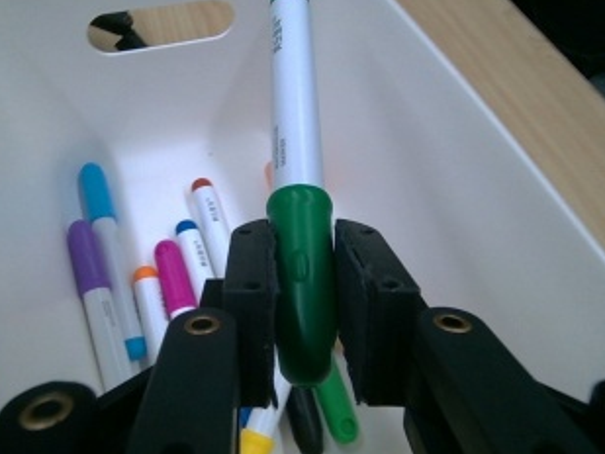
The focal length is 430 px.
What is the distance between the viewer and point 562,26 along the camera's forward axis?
4.633 feet

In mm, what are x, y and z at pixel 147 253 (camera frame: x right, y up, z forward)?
(-98, -17, 262)

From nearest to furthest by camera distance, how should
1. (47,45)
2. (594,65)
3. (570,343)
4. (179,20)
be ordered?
1. (570,343)
2. (47,45)
3. (179,20)
4. (594,65)

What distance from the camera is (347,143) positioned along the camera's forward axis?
0.853 feet

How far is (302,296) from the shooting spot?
0.298ft

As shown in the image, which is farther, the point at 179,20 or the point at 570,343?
the point at 179,20

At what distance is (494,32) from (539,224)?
38.4cm

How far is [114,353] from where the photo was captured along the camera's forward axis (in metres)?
0.211

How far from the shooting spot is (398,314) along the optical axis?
7.6 cm

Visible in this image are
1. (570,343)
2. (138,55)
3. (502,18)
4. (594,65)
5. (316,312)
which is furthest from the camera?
(594,65)

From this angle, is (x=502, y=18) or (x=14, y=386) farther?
(x=502, y=18)

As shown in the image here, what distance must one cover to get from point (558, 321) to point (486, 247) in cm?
4.0

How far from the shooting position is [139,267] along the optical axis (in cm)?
24.1

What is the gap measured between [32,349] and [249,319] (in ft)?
0.309

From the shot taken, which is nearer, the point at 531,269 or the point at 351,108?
the point at 531,269

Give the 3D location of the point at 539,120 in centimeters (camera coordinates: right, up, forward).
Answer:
(21.7, 9.8, 40.8)

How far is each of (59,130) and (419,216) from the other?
208mm

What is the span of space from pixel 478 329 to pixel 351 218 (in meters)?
0.214

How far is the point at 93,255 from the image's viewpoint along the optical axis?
0.229 meters

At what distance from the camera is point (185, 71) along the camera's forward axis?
25.7 cm

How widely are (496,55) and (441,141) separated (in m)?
0.315

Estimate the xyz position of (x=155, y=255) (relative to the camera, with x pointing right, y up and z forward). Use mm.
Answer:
(-88, -17, 248)

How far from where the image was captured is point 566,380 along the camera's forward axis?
0.517ft
